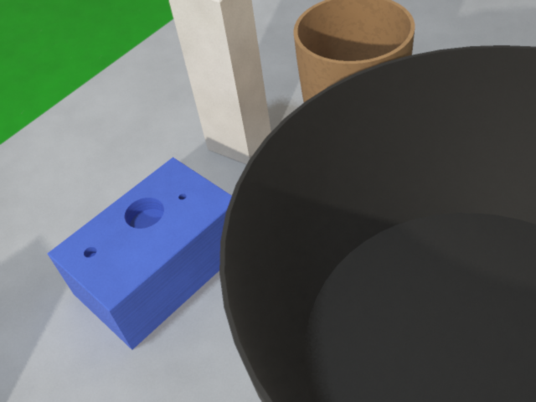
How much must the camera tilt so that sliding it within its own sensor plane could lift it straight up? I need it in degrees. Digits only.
48
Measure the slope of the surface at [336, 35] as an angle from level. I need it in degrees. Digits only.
88
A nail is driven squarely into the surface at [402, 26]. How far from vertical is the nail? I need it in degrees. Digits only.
89
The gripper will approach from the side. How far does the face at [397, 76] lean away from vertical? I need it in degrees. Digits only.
3
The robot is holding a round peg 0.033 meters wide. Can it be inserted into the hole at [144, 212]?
no
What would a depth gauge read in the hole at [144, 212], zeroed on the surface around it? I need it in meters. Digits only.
0.010
